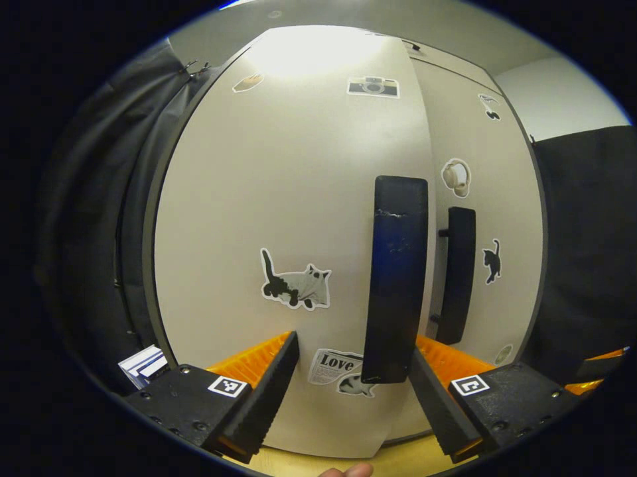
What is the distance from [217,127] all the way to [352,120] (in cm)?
13.0

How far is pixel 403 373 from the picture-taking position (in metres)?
0.10

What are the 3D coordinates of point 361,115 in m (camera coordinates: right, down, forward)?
(0.033, -0.119, 0.149)

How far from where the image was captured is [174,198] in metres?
0.17

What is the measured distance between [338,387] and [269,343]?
0.264ft

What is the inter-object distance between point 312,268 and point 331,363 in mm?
89

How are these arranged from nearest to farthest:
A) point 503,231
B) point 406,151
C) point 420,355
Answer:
1. point 420,355
2. point 406,151
3. point 503,231

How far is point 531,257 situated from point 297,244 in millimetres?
286

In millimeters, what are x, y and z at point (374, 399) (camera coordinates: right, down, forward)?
(43, 163, 132)

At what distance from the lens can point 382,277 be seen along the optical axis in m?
0.11

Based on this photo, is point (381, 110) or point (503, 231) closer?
point (381, 110)

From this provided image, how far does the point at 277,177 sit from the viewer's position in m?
0.15

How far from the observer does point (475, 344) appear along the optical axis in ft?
0.55

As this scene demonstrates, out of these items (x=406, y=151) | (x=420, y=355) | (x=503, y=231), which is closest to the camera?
(x=420, y=355)

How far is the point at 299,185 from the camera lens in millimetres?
151

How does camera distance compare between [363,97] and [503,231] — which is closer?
[363,97]

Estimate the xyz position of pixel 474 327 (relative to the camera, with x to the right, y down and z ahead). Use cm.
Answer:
(17.1, 11.6, 17.0)

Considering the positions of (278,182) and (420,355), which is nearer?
(420,355)

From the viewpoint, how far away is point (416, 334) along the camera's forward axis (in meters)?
0.10

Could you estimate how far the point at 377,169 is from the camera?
144 mm

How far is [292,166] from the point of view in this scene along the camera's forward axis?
0.15 m

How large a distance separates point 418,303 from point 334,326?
0.219 ft

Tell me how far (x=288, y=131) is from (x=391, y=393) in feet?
0.89
